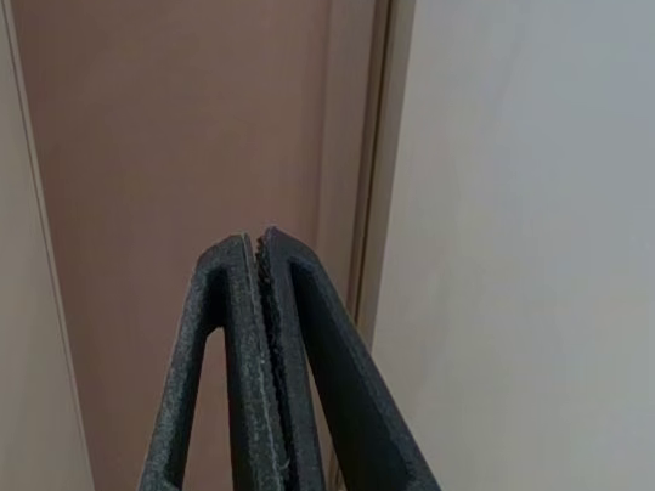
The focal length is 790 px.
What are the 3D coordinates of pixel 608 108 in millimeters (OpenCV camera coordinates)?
(218, -107, 681)

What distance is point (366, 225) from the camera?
2.392 ft

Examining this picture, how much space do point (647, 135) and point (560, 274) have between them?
5.59 inches

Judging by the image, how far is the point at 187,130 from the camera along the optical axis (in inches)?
26.44

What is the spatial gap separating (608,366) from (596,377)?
16mm

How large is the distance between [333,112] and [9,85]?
272 millimetres

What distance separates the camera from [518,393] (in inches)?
33.37

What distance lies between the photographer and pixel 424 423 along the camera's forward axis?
85.7 cm

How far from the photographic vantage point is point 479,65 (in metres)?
0.644

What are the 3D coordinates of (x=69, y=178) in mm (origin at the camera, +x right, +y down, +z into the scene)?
(-230, -61, 677)

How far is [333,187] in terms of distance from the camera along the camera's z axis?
709mm

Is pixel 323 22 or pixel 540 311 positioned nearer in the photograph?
pixel 323 22

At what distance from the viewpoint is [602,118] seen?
0.686m

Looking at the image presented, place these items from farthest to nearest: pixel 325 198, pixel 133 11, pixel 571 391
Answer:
pixel 571 391 > pixel 325 198 > pixel 133 11

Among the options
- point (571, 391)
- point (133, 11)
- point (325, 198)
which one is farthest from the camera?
point (571, 391)

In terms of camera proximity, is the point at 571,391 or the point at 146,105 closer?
the point at 146,105

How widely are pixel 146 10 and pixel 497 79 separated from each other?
0.918ft

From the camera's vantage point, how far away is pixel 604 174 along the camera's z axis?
0.715m

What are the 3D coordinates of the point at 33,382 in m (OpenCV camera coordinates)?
(-0.211, 0.098, 0.533)

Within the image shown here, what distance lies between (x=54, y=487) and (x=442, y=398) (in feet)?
1.368

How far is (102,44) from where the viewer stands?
2.034 ft

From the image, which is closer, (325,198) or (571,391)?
(325,198)

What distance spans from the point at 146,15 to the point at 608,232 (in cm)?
44.4
